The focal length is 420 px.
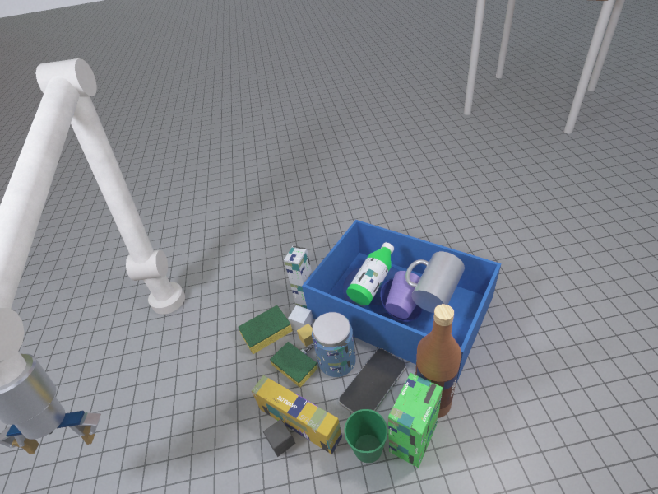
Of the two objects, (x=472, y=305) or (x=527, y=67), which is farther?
(x=527, y=67)

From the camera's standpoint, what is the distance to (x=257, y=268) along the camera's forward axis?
1.196 metres

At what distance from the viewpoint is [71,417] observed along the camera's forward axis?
2.122 ft

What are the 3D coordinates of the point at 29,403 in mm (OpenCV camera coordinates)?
(-419, 219, 581)

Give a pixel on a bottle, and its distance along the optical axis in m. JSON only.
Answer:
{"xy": [371, 275], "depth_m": 0.957}

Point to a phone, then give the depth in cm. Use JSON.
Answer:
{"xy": [373, 382], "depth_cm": 89.8}

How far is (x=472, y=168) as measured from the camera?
4.693 ft

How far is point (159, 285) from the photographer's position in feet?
3.484

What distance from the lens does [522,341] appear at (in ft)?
3.078

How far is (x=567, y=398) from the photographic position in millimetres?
836

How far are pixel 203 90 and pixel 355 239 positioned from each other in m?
1.514

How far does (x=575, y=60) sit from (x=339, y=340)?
1913mm

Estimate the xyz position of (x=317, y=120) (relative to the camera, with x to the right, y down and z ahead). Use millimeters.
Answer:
(-52, -548, 1807)

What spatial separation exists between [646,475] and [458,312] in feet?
1.450

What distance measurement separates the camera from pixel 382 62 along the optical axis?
2.197 m

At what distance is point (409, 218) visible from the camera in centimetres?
128.0

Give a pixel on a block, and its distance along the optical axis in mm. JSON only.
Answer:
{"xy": [279, 437], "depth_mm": 801}

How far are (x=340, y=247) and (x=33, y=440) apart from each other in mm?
715

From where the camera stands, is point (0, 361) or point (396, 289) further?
point (396, 289)

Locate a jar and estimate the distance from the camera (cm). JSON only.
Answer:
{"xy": [334, 344], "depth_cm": 83.7}
